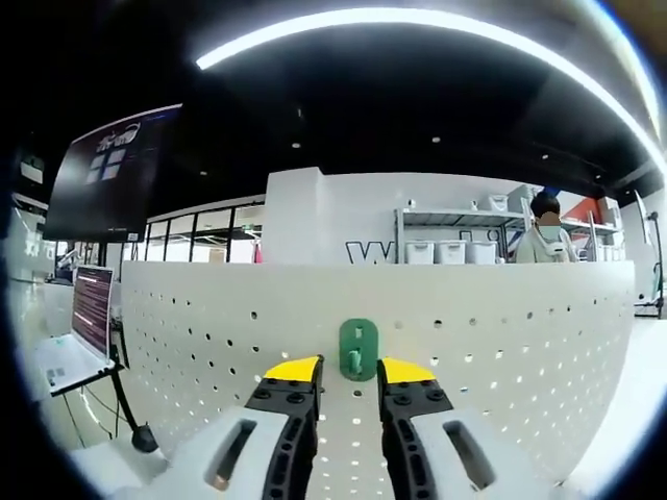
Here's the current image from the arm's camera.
Question: From where this photo was taken, how far away is the pegboard mounting plate @ (522, 344), in centimeters?
Answer: about 11 cm

Question: What is the distance between the camera and the green hook @ (357, 348), in centimeters?
Answer: about 13 cm

Question: What's the distance to point (442, 222) from the camera position, in centimeters?
Answer: about 238 cm

